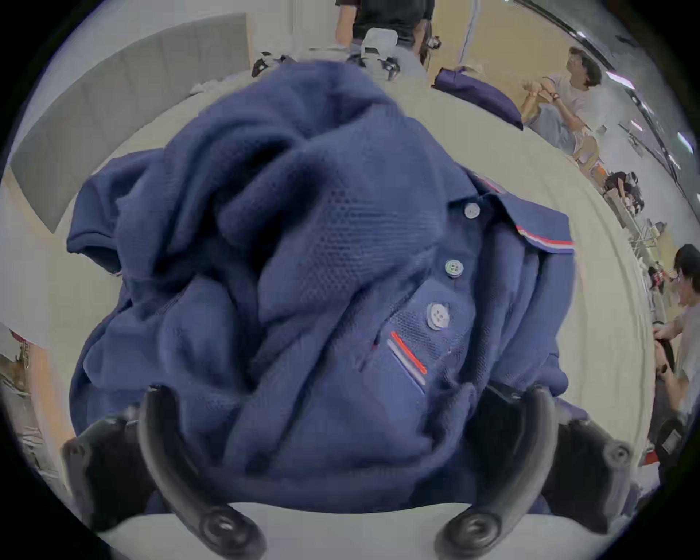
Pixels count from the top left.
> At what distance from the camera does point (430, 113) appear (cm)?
29.9
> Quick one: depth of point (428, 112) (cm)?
29.9
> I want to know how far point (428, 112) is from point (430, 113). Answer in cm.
0.4
